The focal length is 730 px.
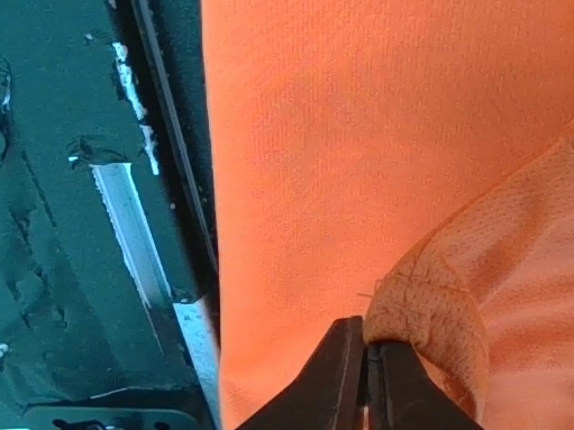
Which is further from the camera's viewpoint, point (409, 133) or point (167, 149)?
point (167, 149)

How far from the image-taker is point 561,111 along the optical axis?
181 millimetres

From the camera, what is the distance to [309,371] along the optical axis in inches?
4.32

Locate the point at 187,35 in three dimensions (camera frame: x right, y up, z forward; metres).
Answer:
(-0.026, 0.048, 0.200)

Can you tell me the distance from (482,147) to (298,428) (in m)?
0.12

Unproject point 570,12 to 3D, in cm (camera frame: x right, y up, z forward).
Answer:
(6.7, 4.8, 16.6)

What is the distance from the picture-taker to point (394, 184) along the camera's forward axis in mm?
198

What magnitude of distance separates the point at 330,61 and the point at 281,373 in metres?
0.11

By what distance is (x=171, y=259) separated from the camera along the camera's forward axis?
0.23 m

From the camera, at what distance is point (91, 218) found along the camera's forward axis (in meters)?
0.23

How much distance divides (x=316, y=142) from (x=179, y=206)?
5.1 cm

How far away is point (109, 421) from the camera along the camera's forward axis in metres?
0.29

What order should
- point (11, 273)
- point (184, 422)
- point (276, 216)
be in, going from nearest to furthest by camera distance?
point (276, 216) → point (11, 273) → point (184, 422)

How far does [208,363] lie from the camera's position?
0.862 feet

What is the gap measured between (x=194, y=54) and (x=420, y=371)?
0.408 feet

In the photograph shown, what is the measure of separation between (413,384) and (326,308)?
12.4cm

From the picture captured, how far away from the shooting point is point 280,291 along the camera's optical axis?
0.23 metres

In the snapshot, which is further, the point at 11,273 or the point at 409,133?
the point at 11,273

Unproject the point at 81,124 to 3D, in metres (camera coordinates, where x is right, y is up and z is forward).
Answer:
(-0.055, 0.024, 0.204)

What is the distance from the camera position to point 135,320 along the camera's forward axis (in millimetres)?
253

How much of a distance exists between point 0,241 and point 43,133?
0.05m

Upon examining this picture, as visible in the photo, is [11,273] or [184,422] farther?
[184,422]

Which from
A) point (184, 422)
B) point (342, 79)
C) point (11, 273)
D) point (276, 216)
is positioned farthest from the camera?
point (184, 422)
